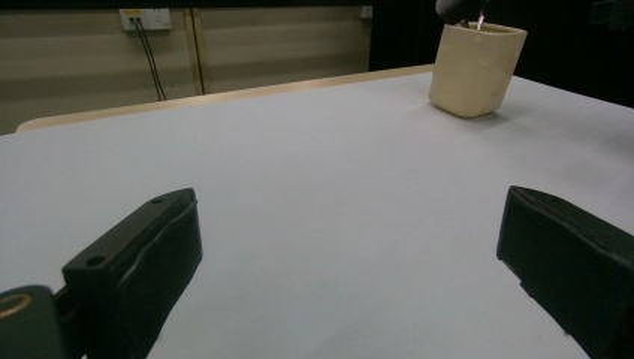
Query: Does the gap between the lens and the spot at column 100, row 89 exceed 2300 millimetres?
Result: no
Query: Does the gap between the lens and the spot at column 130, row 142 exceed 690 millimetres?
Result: no
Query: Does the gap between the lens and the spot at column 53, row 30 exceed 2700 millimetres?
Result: no
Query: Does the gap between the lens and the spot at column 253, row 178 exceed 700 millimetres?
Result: no
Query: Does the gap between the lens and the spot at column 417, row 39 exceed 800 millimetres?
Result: yes
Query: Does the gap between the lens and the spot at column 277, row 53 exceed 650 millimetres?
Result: yes
